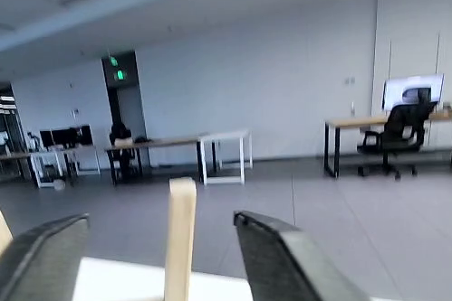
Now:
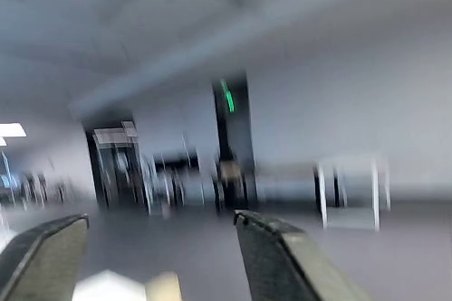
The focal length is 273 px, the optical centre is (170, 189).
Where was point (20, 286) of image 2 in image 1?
on the gripper
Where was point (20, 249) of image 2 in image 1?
on the gripper
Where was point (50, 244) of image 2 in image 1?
on the gripper
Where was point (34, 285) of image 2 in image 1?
on the gripper
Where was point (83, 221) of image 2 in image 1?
on the gripper
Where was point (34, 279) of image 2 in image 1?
on the gripper
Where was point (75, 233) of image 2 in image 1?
on the gripper
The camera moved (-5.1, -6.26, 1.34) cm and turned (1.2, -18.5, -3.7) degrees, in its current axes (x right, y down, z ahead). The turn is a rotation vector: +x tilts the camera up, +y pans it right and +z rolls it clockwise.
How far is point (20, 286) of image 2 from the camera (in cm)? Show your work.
In image 1: it moves with the camera, so can't triangulate
Estimated depth ≈ 6.3 cm
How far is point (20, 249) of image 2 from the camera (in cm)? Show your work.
In image 1: it moves with the camera, so can't triangulate
Estimated depth ≈ 7.0 cm
